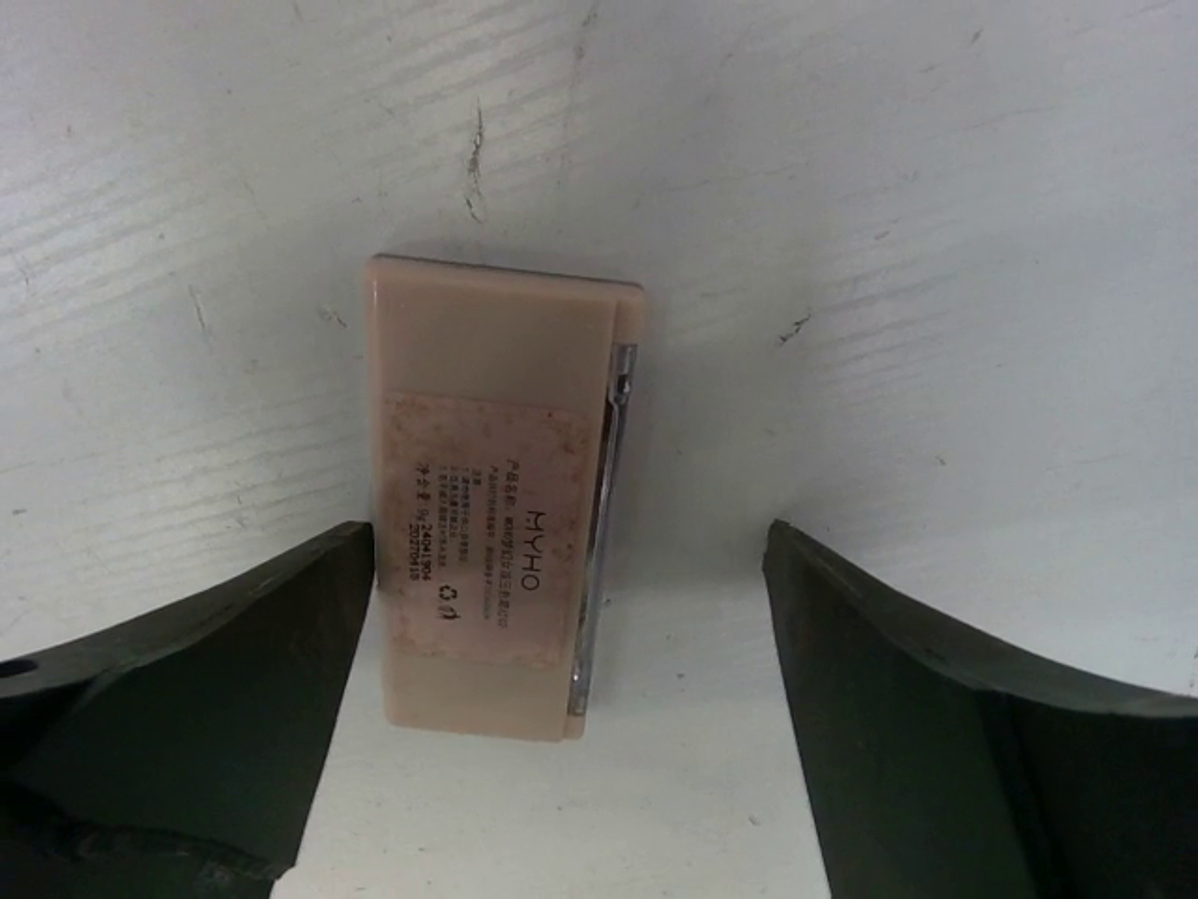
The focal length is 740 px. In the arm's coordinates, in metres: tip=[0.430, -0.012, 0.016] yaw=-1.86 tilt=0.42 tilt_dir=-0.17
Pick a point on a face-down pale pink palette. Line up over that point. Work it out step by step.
Face-down pale pink palette: pixel (493, 495)
Going straight down, the gripper lands at: (568, 542)
Gap right in the image ~ -0.013 m
Gap up in the image ~ 0.016 m
Image right, in the arm's axes = (cos(yaw), sin(yaw)) = (cos(-1.86), sin(-1.86)) = (-0.285, -0.958)
Image up, in the arm's axes = (-sin(yaw), cos(yaw)) = (0.958, -0.285)
Move = gap right * image right + gap up * image up = -0.013 * (-0.285, -0.958) + 0.016 * (0.958, -0.285) = (0.019, 0.008) m
Target = tip + move = (0.430, -0.012) + (0.019, 0.008) = (0.449, -0.004) m
Distance to move = sqrt(0.019**2 + 0.008**2) = 0.021 m
Lined up to begin with (within 0.02 m)? 0.021 >= 0.02, so no
